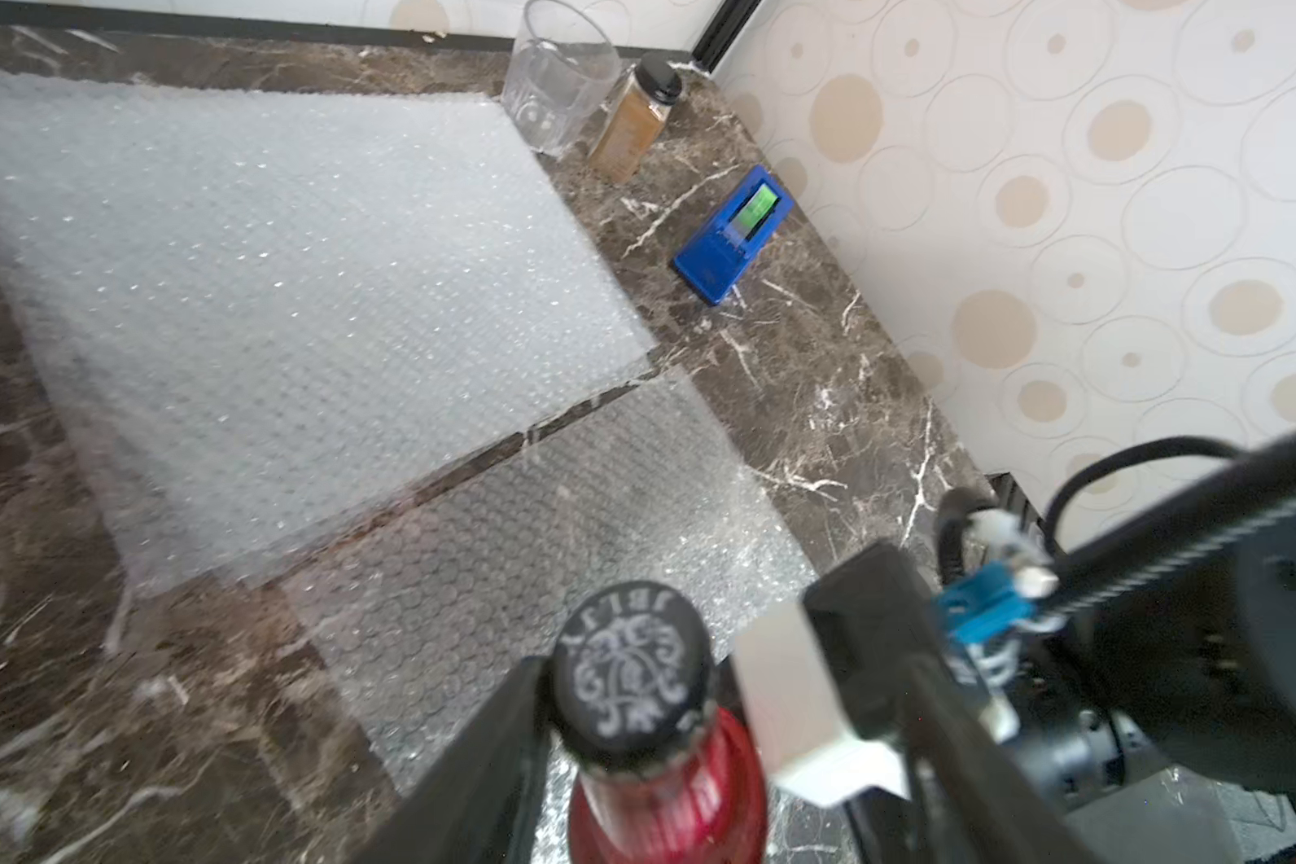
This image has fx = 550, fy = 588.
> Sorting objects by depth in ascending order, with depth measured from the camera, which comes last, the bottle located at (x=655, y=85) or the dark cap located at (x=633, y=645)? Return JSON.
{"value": "the bottle"}
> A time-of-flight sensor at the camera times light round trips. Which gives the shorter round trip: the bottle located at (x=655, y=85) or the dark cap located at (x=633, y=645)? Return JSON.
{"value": "the dark cap"}
